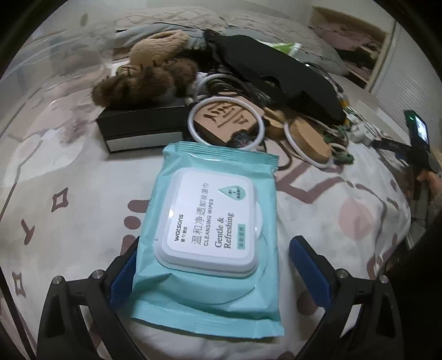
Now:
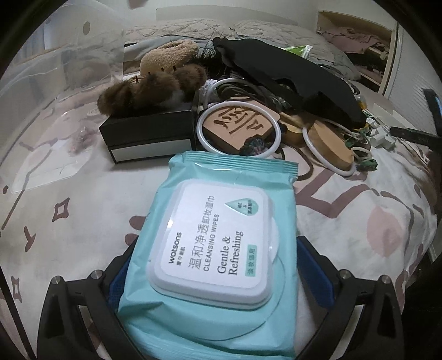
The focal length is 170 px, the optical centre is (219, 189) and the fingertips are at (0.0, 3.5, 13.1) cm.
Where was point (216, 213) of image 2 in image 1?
[211, 198]
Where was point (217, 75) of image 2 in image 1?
[207, 69]
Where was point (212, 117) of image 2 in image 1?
[202, 111]
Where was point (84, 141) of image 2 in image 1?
[76, 132]
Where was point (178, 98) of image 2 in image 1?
[172, 93]
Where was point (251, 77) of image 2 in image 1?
[239, 74]
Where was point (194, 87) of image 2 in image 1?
[187, 83]
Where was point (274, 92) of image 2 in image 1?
[260, 88]
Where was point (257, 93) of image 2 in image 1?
[244, 89]
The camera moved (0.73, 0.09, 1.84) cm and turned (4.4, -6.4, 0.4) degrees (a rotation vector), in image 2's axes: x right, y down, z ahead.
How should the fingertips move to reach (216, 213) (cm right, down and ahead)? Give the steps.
Match in image 1: (211, 198)
Lens distortion: small
Without the rotation = (211, 198) rotated by (-4.4, 6.4, -0.4) degrees = (230, 211)
Shift in x = 230 - 216 = 14 px
Pixels from centre = 230 - 219 = 11 px
Depth = (focal length × move right - pixels from centre × move ahead) / shift = (170 × 0.73 - 11 × 1.84) / 14 = (124.1 - 20.24) / 14 = 103.86 / 14 = 7.4 cm
Right of the camera = (x - centre x) × depth / focal length = (216 - 219) × 7.4 / 170 = -0.1 cm
Down from the camera = (y - centre y) × depth / focal length = (213 - 189) × 7.4 / 170 = 1.0 cm
Offset = (right, down, depth) - fingertips = (-0.1, 1.0, 7.4) - (0.0, 3.5, 13.1) = (-0.1, -2.5, -5.7) cm
Between the fingers? no
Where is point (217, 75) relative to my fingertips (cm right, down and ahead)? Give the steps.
Match in image 1: (207, 69)
Lens distortion: too large to triangulate
Depth by eye ≈ 25.2 cm
Right of the camera ≈ -0.3 cm
Down from the camera ≈ -20.1 cm
Offset = (right, down, depth) - fingertips = (-0.3, -20.1, 25.2) - (0.0, 3.5, 13.1) = (-0.3, -23.6, 12.1) cm
Between the fingers? no
